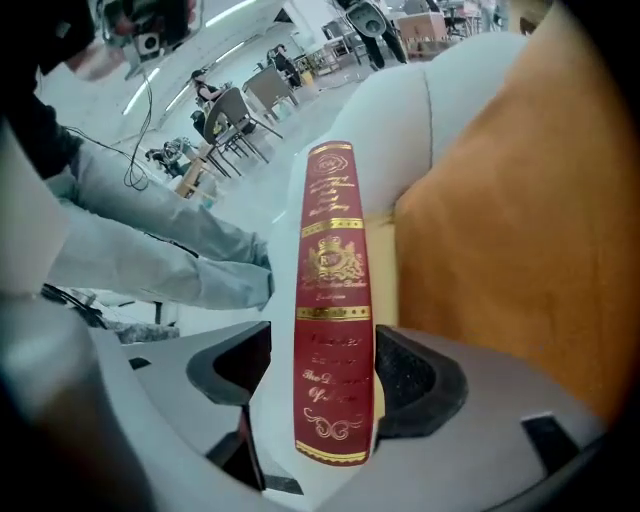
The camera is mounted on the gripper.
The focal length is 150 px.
Which is further into the scene, point (261, 193) or point (303, 173)?
The more distant is point (261, 193).
Assess if point (242, 176) is at a larger distance from the camera than point (280, 173). True or false?
true
How far does point (254, 179) lie from the point of view of this shot?
Depth: 1.32 meters.
For this image, determine the depth of point (284, 144).
Approximately 1.35 meters.
Please determine how far apart point (242, 176) and point (289, 127) are.
0.83 meters or so.
Depth to point (289, 127), please.
Looks like 1.53 meters.
